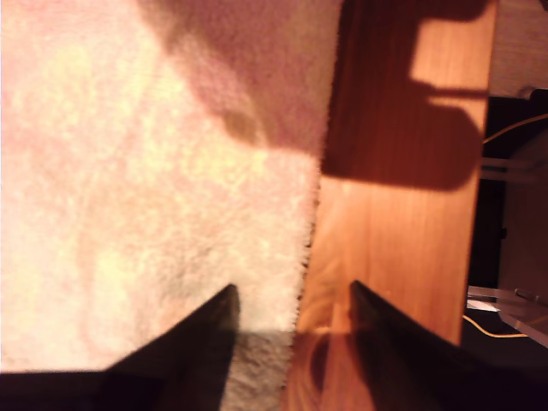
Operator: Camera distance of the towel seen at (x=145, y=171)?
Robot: 145 mm.
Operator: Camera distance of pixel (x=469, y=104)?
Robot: 136 mm.
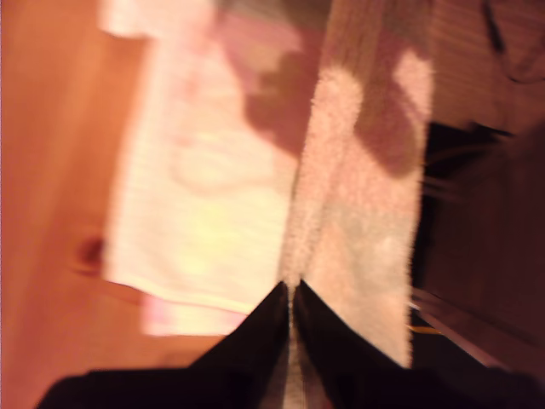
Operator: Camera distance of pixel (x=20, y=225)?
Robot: 211 mm.
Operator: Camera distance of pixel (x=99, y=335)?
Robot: 208 mm.
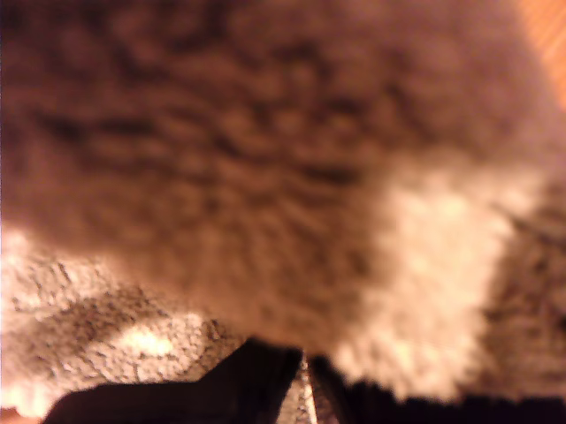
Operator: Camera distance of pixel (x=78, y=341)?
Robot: 111 mm.
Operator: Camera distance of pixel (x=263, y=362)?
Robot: 87 mm.
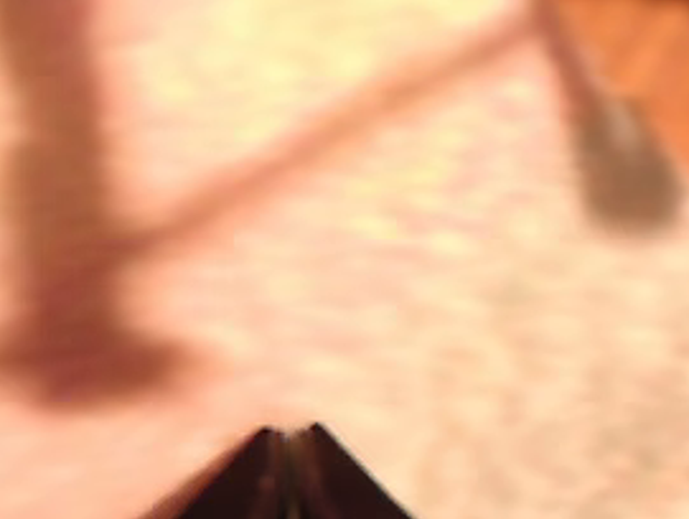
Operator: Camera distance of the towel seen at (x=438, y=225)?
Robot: 165 mm.
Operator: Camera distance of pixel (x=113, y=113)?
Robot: 150 mm.
